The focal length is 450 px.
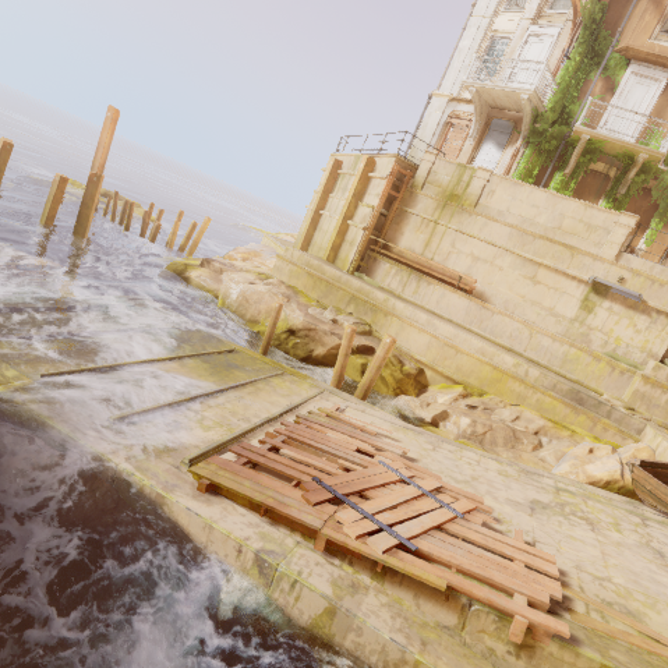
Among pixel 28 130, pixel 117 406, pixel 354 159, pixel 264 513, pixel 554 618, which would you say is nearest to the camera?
pixel 554 618

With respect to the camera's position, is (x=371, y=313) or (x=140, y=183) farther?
(x=140, y=183)

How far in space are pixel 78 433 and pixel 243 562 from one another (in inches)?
127

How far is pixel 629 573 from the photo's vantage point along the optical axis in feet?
22.1

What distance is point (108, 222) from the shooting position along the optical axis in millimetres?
27097

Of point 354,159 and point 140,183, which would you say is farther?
point 140,183

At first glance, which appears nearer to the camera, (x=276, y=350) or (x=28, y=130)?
(x=276, y=350)

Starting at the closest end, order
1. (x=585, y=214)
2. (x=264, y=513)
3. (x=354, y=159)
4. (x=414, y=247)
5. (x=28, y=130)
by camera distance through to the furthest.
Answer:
(x=264, y=513) < (x=585, y=214) < (x=414, y=247) < (x=354, y=159) < (x=28, y=130)

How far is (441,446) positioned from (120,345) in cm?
791

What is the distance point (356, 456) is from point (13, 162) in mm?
40482

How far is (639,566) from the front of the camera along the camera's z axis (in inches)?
275

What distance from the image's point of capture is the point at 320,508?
20.6ft

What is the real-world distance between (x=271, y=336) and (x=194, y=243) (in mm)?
11101

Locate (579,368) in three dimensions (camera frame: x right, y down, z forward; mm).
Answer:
(8337, 1194, 14729)

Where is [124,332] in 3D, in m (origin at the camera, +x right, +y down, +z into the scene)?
(-5.18, -0.02, 11.37)

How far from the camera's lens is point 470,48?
2254cm

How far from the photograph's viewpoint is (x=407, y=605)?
5503 mm

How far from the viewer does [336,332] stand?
15.5m

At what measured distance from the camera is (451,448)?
1053 centimetres

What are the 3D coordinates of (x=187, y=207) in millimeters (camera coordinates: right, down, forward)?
(-19690, -17083, 61953)

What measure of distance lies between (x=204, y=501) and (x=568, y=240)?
1463cm

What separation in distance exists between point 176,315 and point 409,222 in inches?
386

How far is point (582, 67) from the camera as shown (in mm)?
19333
